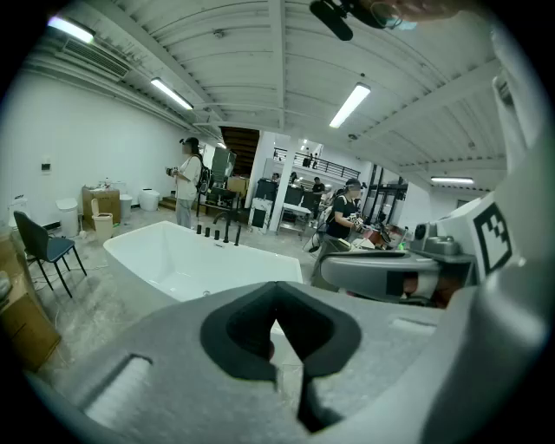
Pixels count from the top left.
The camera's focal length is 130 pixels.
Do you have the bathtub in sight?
yes
